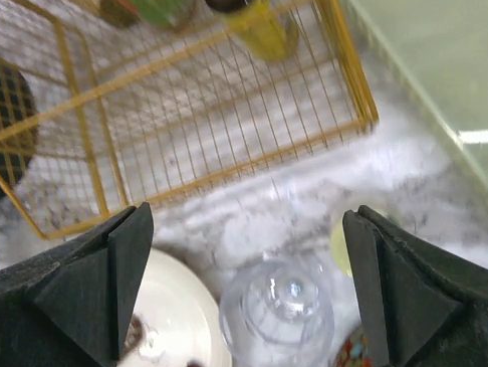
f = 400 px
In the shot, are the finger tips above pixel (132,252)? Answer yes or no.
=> yes
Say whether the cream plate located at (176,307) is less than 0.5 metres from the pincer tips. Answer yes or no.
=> yes
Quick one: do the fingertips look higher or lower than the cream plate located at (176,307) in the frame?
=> higher
